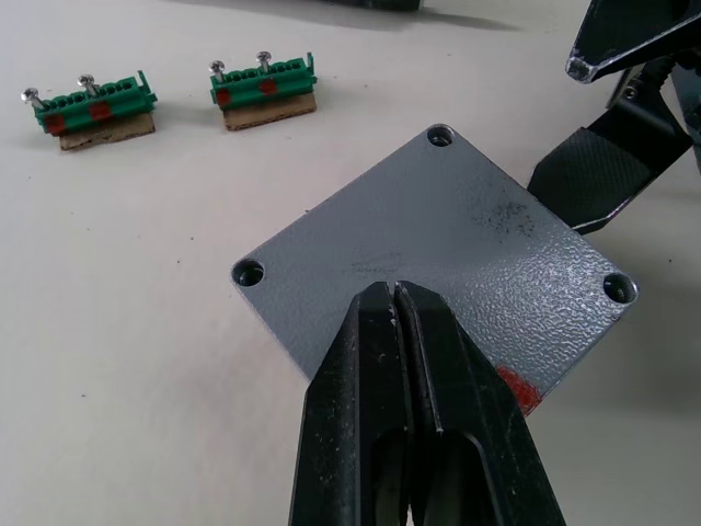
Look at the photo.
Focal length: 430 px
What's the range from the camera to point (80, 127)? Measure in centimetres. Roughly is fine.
Roughly 19 centimetres.
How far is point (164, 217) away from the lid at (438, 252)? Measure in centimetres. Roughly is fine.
Roughly 12 centimetres.
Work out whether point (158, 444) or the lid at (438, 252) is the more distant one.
Point (158, 444).
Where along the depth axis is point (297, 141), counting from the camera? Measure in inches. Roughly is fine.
Roughly 8 inches.
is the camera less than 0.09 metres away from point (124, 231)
No.
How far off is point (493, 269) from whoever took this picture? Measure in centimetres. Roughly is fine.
Roughly 11 centimetres.
